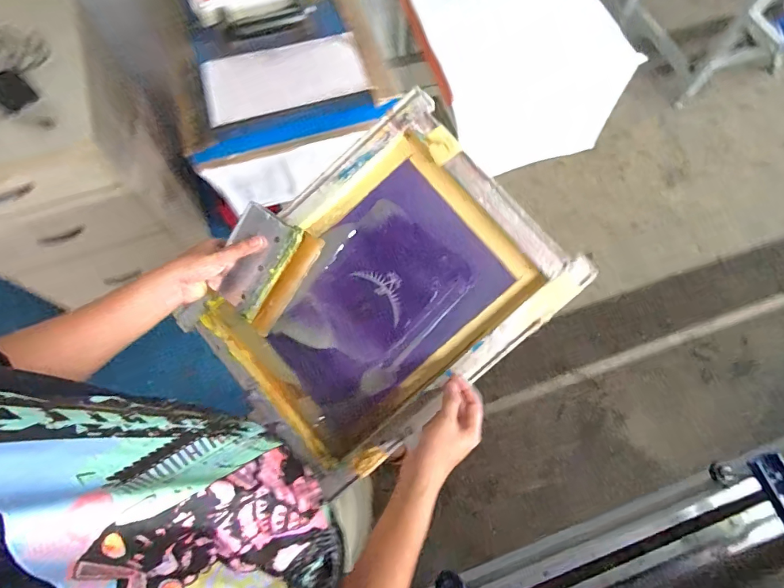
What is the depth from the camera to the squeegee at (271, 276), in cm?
61.1
